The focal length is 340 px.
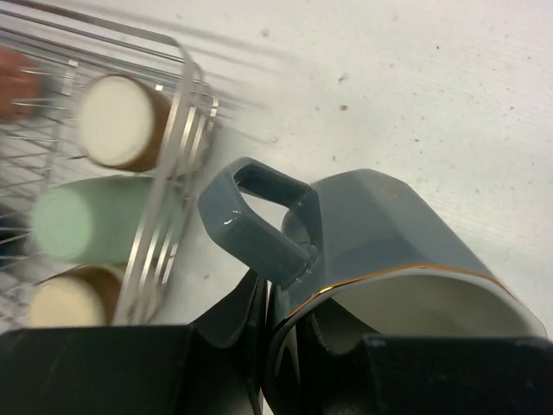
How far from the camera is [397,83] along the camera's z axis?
298mm

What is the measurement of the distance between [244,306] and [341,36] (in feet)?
0.968

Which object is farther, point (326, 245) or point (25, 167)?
point (25, 167)

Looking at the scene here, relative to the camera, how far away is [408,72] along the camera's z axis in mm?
295

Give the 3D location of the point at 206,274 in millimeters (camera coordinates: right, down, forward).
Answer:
(-79, 63, 348)

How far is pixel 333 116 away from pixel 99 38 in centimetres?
27.1

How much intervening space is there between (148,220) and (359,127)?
0.196m

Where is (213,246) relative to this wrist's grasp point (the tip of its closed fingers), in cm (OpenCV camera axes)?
(-6.9, 1.7, 19.5)

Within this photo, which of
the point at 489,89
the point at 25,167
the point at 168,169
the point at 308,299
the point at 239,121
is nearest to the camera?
the point at 308,299

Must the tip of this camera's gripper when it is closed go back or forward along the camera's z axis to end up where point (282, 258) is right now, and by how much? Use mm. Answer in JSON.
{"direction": "back", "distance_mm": 55}

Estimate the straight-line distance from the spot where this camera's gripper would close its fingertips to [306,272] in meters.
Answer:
0.054

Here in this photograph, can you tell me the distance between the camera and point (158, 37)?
336 millimetres

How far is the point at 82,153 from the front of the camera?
381 mm

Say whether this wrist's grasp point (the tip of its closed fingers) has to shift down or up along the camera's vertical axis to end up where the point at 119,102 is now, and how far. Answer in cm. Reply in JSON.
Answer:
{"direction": "up", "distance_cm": 9.6}

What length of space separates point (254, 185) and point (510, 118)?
0.837 feet

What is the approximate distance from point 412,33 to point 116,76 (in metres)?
0.245

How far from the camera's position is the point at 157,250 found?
0.945 ft

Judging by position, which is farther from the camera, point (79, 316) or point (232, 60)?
point (232, 60)

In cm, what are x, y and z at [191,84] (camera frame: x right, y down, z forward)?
(-6.3, -8.8, 23.1)

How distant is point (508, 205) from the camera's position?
11.02 inches

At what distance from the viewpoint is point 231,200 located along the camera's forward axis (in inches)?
3.65

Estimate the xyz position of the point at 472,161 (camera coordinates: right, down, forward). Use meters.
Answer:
(0.160, -0.044, 0.286)

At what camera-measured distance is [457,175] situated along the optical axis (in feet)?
0.947

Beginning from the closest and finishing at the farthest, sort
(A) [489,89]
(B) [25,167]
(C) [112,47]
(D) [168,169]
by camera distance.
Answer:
(D) [168,169] → (A) [489,89] → (C) [112,47] → (B) [25,167]

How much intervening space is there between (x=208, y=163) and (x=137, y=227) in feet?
0.365

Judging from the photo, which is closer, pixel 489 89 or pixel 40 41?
pixel 489 89

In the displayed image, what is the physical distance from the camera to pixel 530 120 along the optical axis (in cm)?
27.4
